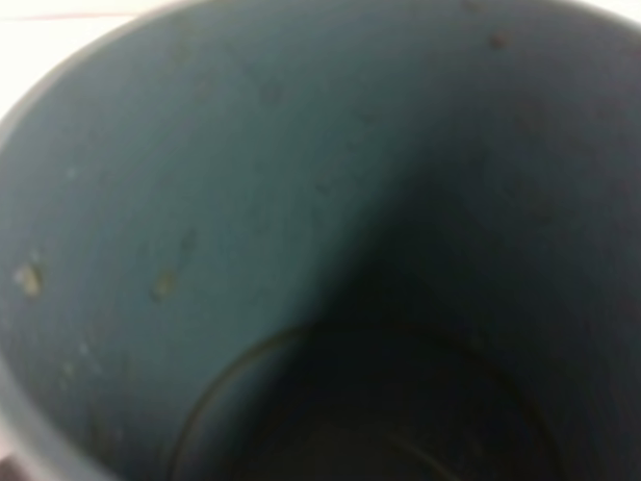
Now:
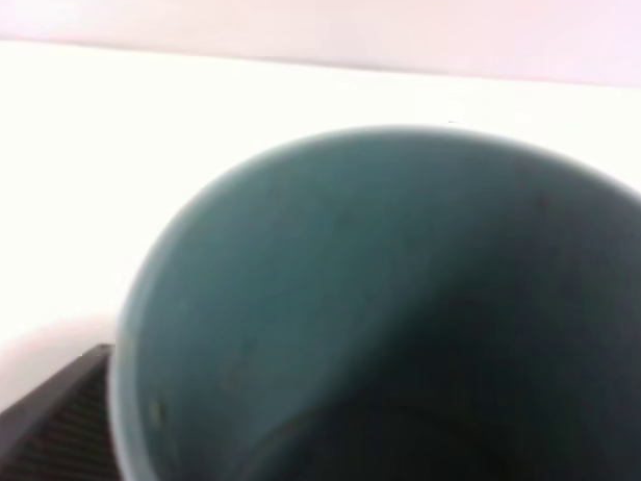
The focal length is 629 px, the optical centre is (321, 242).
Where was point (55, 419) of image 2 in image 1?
on the gripper
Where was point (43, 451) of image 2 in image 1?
on the gripper
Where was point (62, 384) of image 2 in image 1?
on the gripper
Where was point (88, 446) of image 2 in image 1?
on the gripper
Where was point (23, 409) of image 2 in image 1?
on the gripper
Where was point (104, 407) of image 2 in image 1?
on the gripper
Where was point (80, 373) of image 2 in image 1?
on the gripper
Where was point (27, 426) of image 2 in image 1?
on the gripper
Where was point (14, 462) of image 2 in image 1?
on the gripper
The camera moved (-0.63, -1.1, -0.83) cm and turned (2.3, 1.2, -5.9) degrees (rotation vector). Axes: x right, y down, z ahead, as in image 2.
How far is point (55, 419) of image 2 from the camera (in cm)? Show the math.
Match in image 1: it moves with the camera, so can't triangulate
Depth ~ 9.3 cm
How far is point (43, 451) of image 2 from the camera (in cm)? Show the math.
Match in image 1: it moves with the camera, so can't triangulate
Depth ~ 8.9 cm
